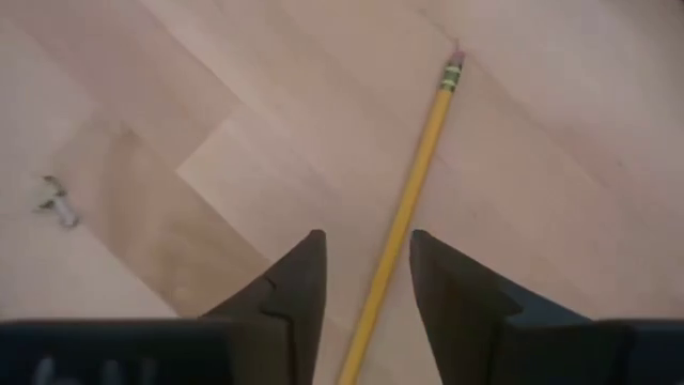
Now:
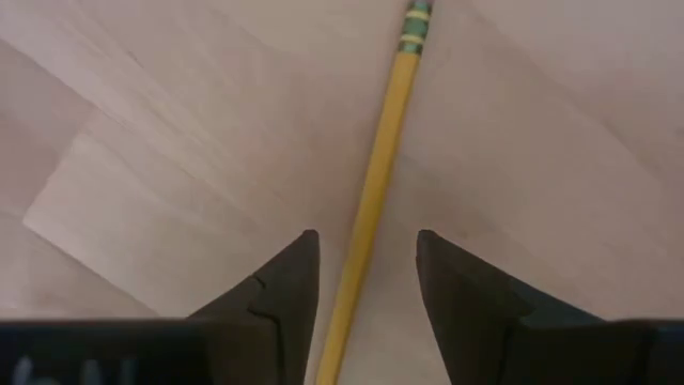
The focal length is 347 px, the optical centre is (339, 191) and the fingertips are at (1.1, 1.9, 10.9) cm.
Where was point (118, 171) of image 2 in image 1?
[248, 147]
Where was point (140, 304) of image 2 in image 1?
[251, 247]
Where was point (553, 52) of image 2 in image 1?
[537, 103]
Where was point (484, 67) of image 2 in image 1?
[493, 107]
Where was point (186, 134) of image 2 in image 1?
[294, 129]
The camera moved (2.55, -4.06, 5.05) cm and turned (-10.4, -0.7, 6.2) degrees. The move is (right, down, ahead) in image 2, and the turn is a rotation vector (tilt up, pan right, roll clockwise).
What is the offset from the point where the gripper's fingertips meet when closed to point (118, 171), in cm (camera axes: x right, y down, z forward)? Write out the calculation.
Match in image 1: (248, 147)
Lens distortion: small
With the camera's turn undone = (248, 147) rotated by (10.4, 0.7, -6.2) degrees = (241, 92)
Disparity in x = 241 − 118 = 123 px
Pixels from centre = 241 − 339 = -98 px
Depth = (focal length × move right − pixels from centre × move ahead) / disparity = (347 × 2.55 − (-98) × 5.05) / 123 = (884.85 − (-494.9)) / 123 = 1379.75 / 123 = 11.2 cm
Right of the camera = (x − centre x) × depth / focal length = (118 − 339) × 11.2 / 347 = -7.1 cm
Down from the camera = (y − centre y) × depth / focal length = (171 − 191) × 11.2 / 347 = -0.6 cm
Offset = (right, down, depth) − fingertips = (-7.1, -0.6, 11.2) − (1.1, 1.9, 10.9) = (-8.2, -2.5, 0.3) cm
Between the fingers? no
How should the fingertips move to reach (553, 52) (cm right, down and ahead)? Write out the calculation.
Match in image 1: (537, 103)
Lens distortion: small
With the camera's turn undone = (537, 103) rotated by (10.4, 0.7, -6.2) degrees = (542, 7)
Disparity in y = 7 − 52 = -45 px
Pixels from centre = 7 − 191 = -184 px
Depth = (focal length × move down − pixels from centre × move ahead) / disparity = (347 × (-4.06) − (-184) × 5.05) / (-45) = (-1408.82 − (-929.2)) / (-45) = -479.62 / (-45) = 10.7 cm
Right of the camera = (x − centre x) × depth / focal length = (553 − 339) × 10.7 / 347 = 6.6 cm
Down from the camera = (y − centre y) × depth / focal length = (52 − 191) × 10.7 / 347 = -4.3 cm
Offset = (right, down, depth) − fingertips = (6.6, -4.3, 10.7) − (1.1, 1.9, 10.9) = (5.5, -6.2, -0.2) cm
Between the fingers? no
